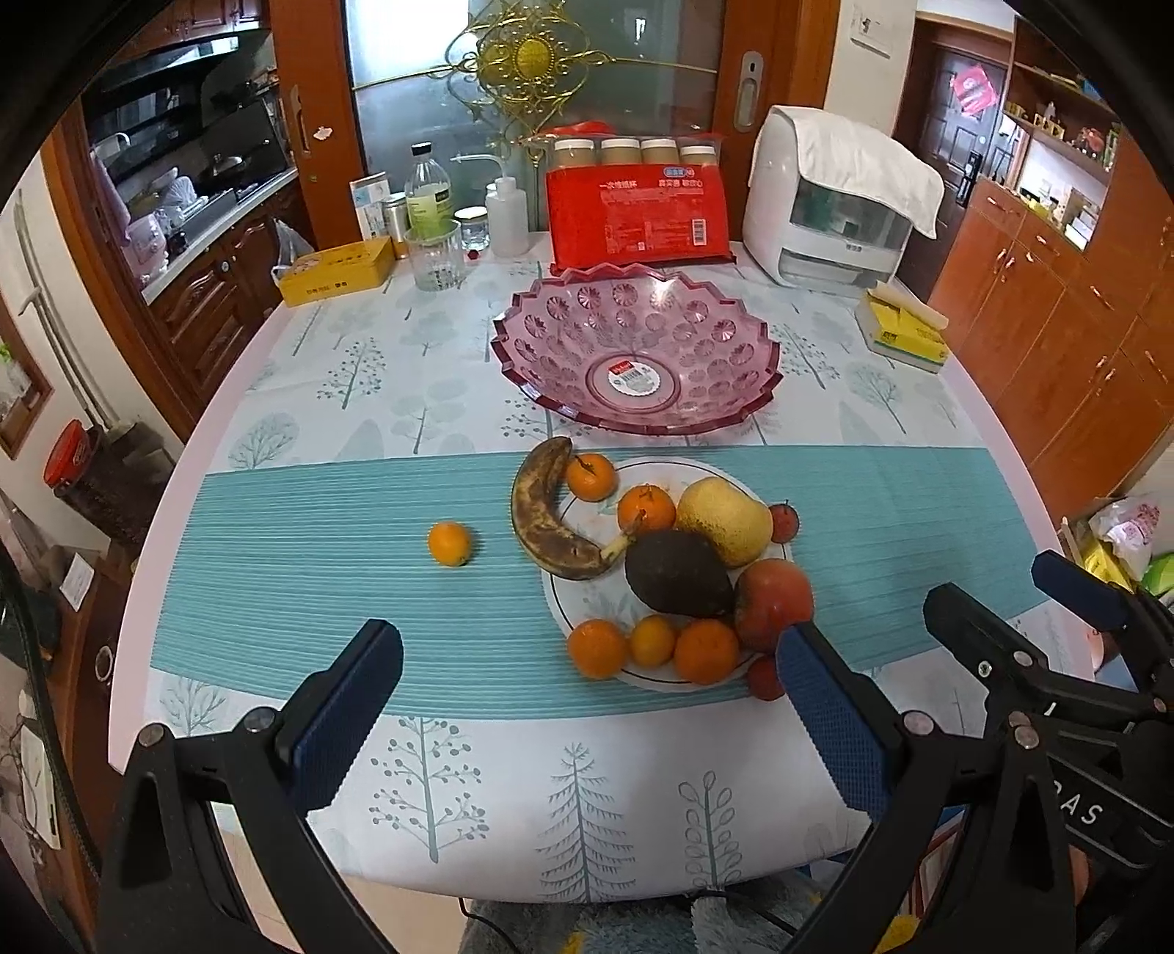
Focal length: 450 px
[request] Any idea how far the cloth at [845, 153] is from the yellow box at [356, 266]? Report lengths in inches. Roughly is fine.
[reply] around 29 inches
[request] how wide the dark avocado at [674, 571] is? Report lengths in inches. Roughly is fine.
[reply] around 3 inches
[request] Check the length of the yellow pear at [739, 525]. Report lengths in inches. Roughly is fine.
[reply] around 3 inches
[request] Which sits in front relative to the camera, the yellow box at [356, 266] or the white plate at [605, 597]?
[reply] the white plate
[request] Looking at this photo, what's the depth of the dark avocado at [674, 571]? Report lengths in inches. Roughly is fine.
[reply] around 11 inches
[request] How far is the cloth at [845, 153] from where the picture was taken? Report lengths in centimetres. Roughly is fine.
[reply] around 40 centimetres
